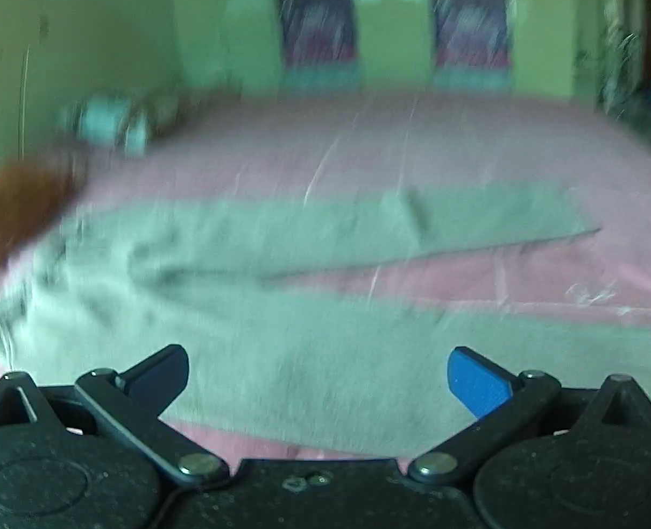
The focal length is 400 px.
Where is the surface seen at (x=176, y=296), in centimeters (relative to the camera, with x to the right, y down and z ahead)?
(-18.3, 4.0, 47.1)

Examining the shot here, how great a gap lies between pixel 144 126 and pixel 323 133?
1.759 feet

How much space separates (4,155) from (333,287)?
1.23 meters

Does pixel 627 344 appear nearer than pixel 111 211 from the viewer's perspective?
Yes

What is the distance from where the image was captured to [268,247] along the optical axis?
1.812ft

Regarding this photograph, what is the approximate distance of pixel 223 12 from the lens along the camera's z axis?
1.75 m

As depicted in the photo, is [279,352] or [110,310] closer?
[279,352]

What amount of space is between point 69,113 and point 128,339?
98.9cm

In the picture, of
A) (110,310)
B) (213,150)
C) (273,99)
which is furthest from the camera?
(273,99)

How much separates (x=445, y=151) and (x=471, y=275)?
422 mm

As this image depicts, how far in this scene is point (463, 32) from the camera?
1.61m

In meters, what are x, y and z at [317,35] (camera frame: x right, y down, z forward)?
(-0.038, -1.135, 1.761)

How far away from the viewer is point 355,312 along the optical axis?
1.388 feet

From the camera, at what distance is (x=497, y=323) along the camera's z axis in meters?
0.38

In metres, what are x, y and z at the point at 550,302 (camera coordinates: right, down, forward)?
(0.247, 0.043, 0.391)

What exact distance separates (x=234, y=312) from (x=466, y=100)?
1078mm

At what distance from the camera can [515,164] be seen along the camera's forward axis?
27.87 inches

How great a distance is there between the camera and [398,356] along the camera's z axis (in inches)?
14.34

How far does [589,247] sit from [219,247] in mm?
524

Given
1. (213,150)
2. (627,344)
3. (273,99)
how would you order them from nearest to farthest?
1. (627,344)
2. (213,150)
3. (273,99)

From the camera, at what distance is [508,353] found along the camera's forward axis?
0.34 m

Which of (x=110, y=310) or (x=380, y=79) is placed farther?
(x=380, y=79)

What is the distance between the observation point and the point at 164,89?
181.3 cm
